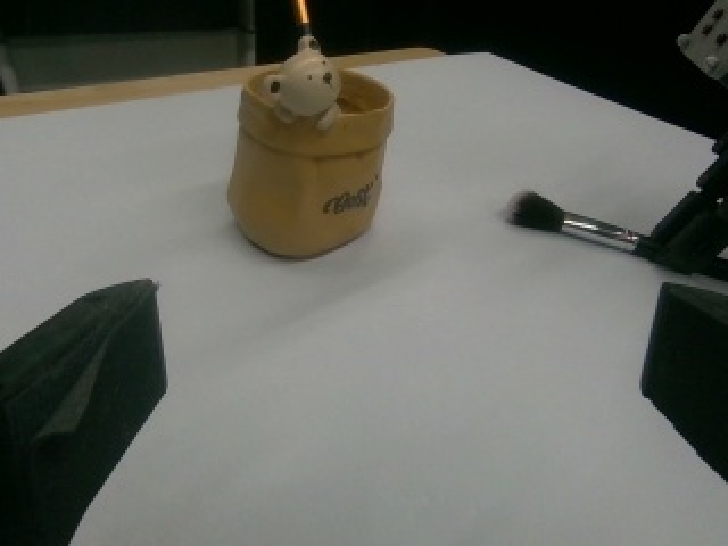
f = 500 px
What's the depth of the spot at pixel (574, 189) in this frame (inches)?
14.6
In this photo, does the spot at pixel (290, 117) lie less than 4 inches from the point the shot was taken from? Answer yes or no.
No.
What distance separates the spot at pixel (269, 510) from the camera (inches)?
6.2
